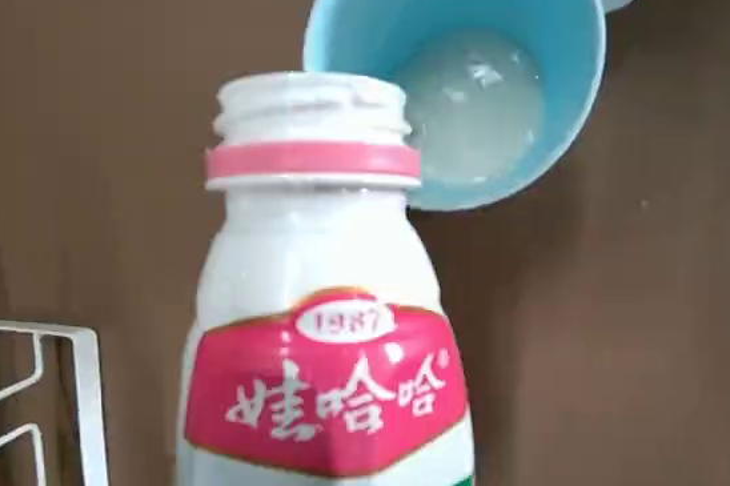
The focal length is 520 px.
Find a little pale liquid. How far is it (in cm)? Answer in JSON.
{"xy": [465, 97], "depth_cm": 19.9}
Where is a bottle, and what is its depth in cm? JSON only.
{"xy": [327, 426], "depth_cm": 7.4}
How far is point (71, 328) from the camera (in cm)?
26.8
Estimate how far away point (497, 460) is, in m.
0.23
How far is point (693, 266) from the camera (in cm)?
20.1
